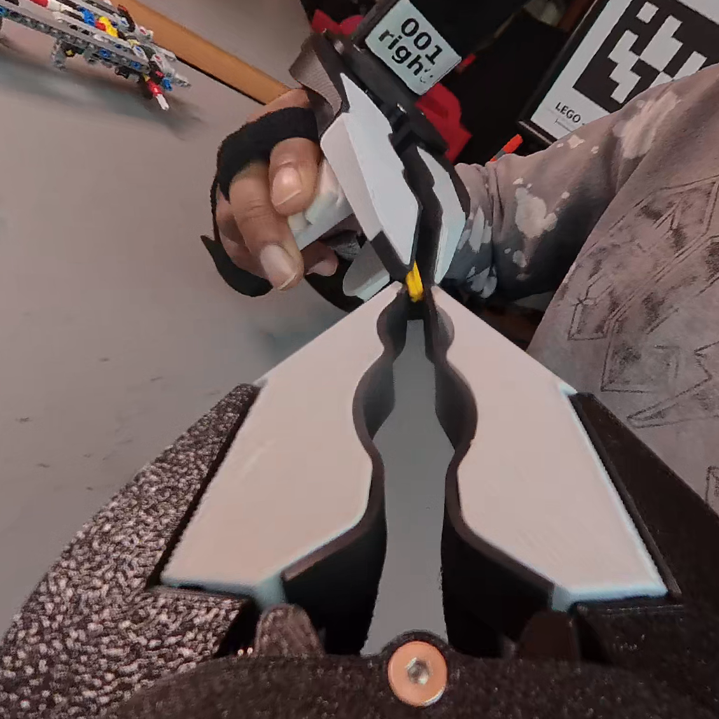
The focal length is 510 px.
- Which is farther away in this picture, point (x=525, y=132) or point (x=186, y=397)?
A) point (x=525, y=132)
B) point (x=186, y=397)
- A
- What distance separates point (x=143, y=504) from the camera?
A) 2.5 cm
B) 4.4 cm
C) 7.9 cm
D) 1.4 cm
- C
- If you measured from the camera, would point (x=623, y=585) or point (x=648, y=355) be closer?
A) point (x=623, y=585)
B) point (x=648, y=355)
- A
